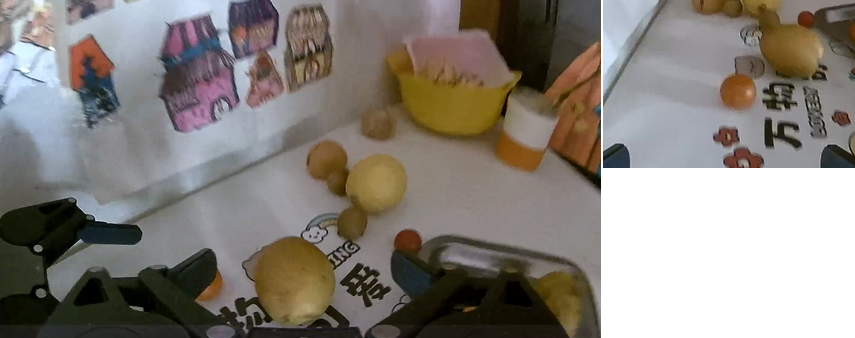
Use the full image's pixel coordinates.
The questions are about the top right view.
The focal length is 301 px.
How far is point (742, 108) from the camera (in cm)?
26.9
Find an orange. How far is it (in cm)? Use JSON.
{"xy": [737, 92], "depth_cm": 25.8}
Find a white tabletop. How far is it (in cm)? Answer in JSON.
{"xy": [657, 117], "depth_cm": 25.7}
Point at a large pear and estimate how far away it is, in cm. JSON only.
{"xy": [788, 46], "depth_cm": 27.7}
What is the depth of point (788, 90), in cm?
29.0
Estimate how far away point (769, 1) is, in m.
0.377
